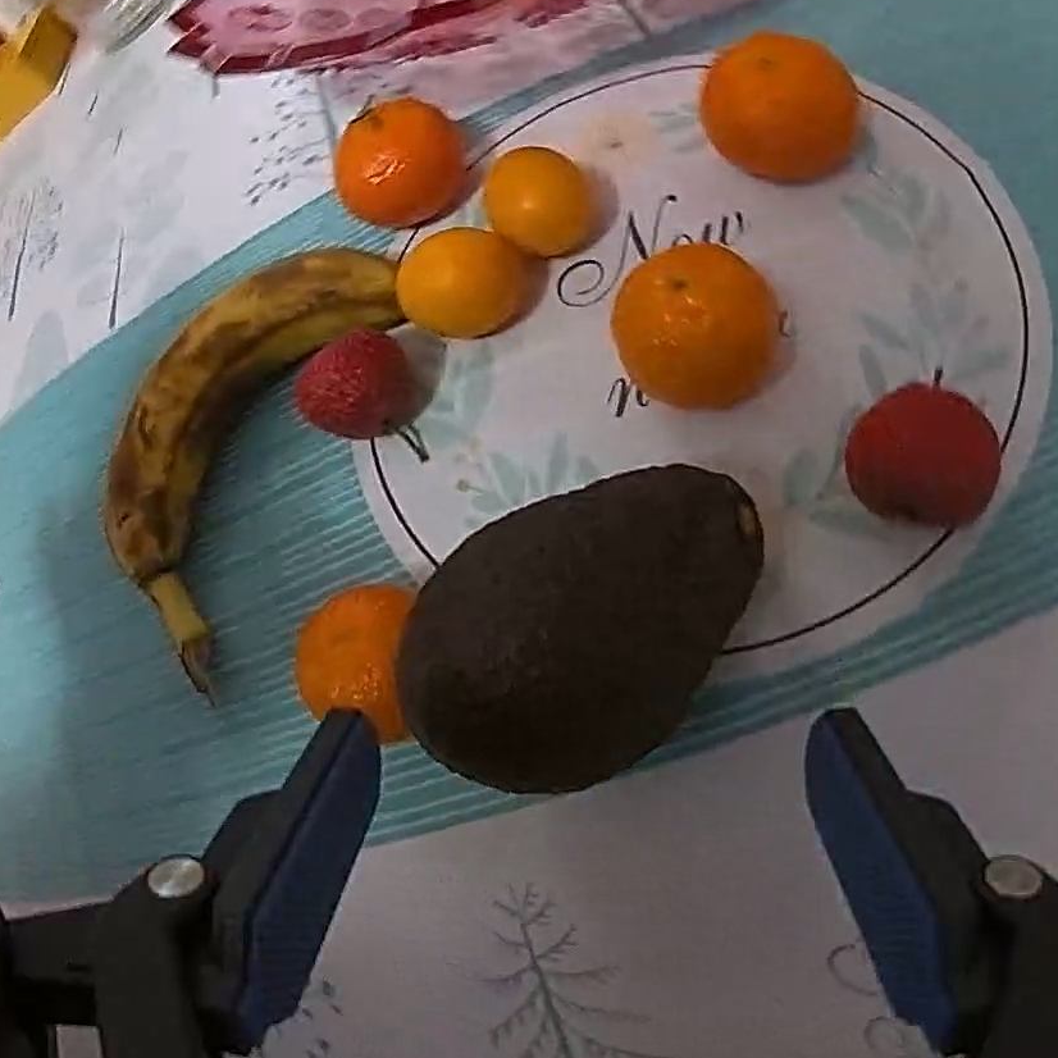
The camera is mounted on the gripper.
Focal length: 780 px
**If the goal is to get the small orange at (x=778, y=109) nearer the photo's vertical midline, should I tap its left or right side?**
Right

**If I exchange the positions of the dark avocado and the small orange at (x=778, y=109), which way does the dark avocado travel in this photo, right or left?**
Right

